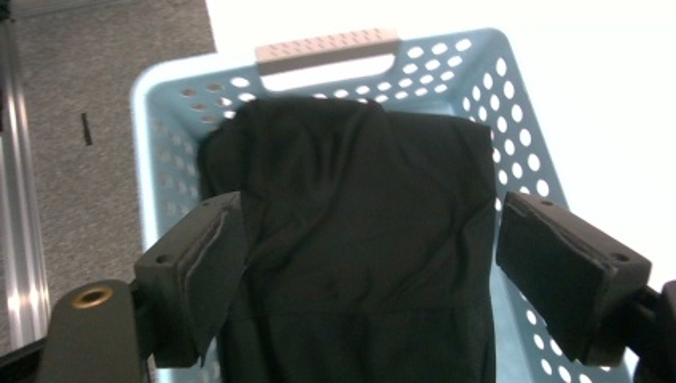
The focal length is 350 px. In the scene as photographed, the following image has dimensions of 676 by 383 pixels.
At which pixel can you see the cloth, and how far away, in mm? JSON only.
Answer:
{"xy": [359, 240], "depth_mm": 228}

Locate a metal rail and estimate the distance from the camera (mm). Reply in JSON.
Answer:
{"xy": [19, 198], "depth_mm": 862}

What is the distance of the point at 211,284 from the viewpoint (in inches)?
2.98

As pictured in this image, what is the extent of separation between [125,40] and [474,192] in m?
1.111

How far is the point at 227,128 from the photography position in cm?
22.1

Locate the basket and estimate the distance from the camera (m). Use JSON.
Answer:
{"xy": [510, 112], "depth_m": 0.201}

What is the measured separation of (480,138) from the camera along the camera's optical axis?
22.7 centimetres

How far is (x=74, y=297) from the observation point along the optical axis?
2.41 inches

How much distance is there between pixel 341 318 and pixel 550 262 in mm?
166

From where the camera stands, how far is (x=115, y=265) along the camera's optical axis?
86.1 cm

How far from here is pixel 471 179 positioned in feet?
0.755

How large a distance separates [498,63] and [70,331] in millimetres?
225

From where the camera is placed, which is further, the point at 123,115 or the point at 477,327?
the point at 123,115

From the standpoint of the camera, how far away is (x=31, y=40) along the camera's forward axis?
968 millimetres

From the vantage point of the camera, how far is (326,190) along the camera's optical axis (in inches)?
8.96

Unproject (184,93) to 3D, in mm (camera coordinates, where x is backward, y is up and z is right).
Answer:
(-190, 54, -85)

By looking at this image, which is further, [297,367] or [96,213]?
[96,213]

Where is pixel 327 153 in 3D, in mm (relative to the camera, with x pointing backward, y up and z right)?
(-230, 25, -7)

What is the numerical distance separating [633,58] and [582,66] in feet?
0.150

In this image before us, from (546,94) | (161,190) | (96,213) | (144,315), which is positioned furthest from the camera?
(96,213)
